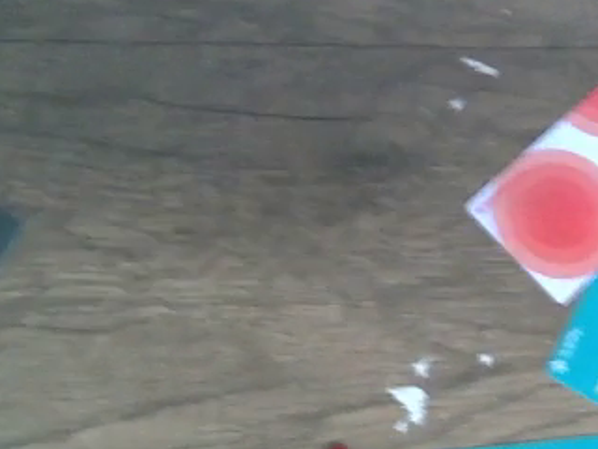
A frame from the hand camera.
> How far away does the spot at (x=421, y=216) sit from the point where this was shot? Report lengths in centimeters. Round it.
Around 28 cm
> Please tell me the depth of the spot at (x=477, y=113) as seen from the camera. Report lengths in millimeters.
Around 297 mm
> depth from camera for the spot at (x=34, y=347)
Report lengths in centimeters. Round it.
Around 27 cm
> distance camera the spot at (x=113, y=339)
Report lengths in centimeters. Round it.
Around 27 cm
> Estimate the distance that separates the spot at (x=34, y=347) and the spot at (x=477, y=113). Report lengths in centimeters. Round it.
Around 19 cm
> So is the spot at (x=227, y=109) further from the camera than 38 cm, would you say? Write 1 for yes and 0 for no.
0
